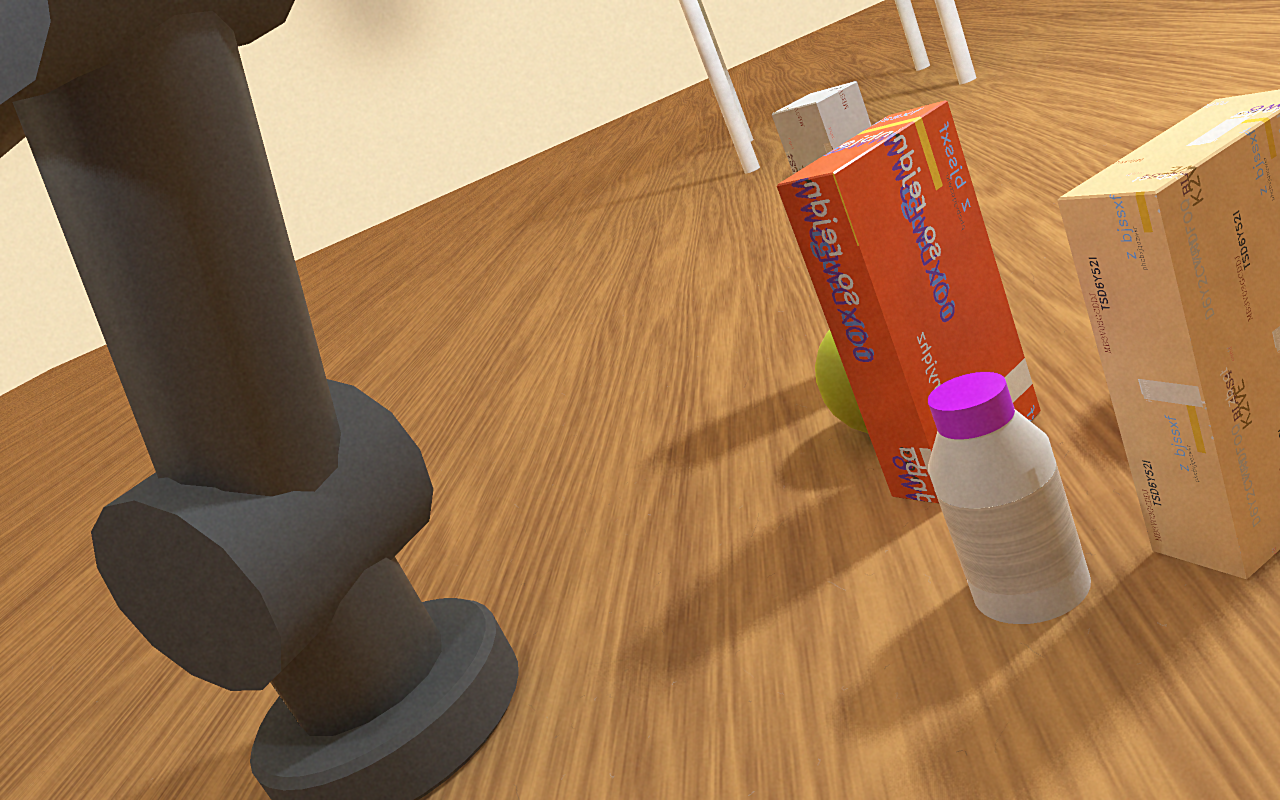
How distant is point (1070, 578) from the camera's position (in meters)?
0.375

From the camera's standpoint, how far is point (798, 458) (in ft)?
1.952

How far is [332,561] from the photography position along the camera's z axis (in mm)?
423

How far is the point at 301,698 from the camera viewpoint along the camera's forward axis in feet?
1.475

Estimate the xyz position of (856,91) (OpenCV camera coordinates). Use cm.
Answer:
(13.7, -19.6, 59.9)

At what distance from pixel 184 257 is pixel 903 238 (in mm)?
313

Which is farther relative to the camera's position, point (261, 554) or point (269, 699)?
point (269, 699)

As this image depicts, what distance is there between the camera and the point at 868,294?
0.444m

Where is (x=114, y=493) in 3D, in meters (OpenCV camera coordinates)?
(-0.779, 0.139, 1.401)

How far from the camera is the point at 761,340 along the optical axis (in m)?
0.826

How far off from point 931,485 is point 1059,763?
0.182 metres

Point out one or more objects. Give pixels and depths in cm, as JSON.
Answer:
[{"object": "bottle", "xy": [1004, 503], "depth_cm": 36.1}]

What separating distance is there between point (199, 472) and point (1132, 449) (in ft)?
1.242

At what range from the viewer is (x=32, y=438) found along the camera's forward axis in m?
2.551

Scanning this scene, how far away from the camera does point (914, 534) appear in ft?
1.541

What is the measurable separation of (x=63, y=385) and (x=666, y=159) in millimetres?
2947

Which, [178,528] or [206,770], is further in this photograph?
[206,770]

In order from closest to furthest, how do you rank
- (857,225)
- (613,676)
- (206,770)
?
(857,225) → (613,676) → (206,770)
